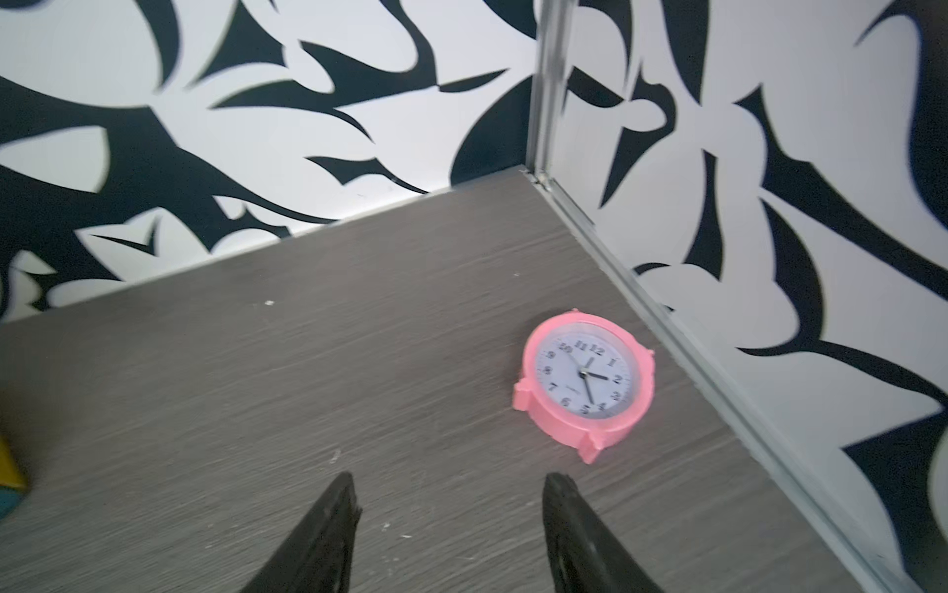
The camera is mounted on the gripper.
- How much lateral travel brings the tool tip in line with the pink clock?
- 10cm to the right
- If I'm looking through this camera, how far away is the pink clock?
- 27cm
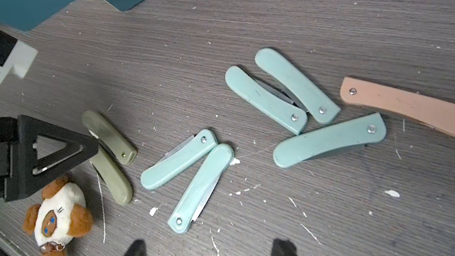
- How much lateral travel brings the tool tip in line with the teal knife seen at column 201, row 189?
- 2cm to the left
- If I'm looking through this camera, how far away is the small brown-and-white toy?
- 32cm
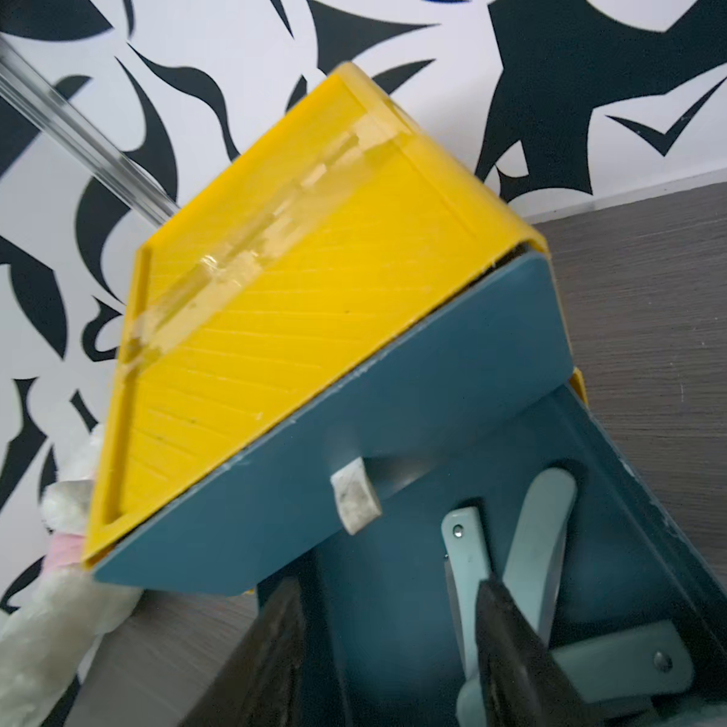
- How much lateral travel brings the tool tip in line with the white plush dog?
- 28cm to the left
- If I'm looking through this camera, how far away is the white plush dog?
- 29cm
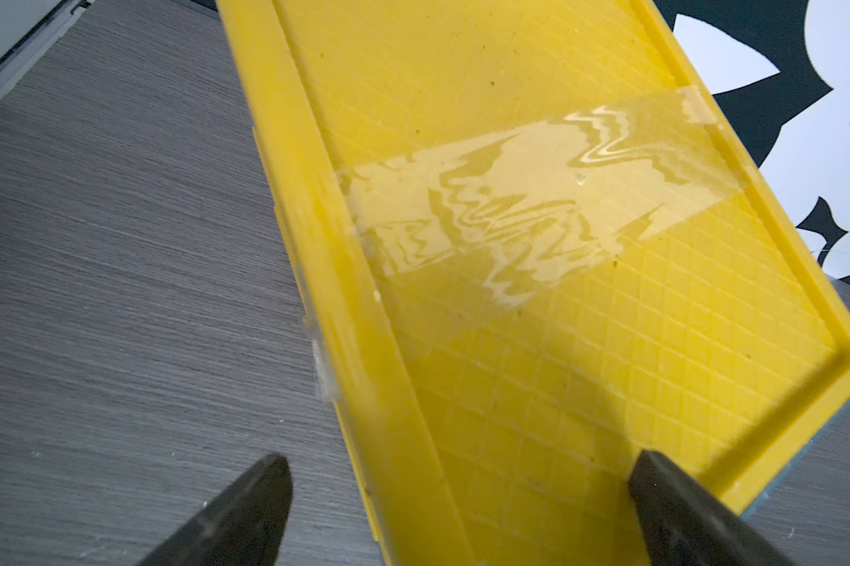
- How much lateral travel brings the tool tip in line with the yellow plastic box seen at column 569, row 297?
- 3cm to the right
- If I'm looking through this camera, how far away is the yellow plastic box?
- 11cm
